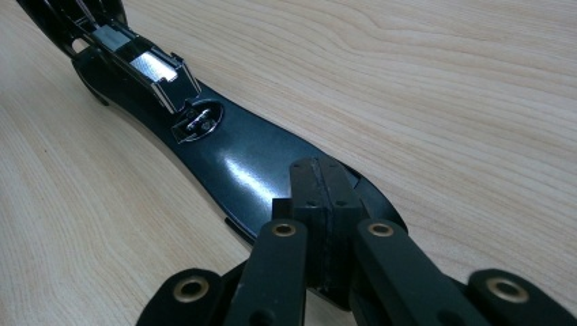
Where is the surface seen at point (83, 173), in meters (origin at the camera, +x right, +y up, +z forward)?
(-0.116, -0.006, 0.167)

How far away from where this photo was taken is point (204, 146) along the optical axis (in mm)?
143

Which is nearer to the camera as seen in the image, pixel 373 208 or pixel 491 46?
pixel 373 208

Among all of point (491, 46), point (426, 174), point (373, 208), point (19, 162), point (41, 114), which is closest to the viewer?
point (373, 208)

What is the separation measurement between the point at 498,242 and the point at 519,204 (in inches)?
0.75

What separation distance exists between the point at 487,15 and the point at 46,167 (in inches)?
11.03

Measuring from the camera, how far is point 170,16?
24.8 centimetres

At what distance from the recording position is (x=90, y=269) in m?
0.134

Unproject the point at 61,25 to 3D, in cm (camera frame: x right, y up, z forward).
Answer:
(-13.4, 8.2, 17.4)

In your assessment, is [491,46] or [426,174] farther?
[491,46]

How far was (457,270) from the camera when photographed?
106 millimetres

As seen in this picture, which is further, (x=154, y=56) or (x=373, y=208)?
(x=154, y=56)

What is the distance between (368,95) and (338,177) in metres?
0.086

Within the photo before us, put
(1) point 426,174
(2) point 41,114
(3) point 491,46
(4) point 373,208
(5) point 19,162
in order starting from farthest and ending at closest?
(2) point 41,114 > (5) point 19,162 > (3) point 491,46 > (1) point 426,174 > (4) point 373,208

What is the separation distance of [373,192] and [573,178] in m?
0.085

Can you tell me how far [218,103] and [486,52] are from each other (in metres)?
0.148

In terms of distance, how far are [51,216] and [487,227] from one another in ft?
0.675

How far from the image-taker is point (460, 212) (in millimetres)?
117

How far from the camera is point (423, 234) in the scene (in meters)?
0.115

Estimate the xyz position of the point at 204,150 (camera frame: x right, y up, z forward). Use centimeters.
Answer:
(-4.0, 0.6, 14.2)

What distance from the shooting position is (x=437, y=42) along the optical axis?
17.2cm

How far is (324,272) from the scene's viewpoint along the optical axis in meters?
0.076

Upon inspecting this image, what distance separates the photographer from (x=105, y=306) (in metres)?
0.123
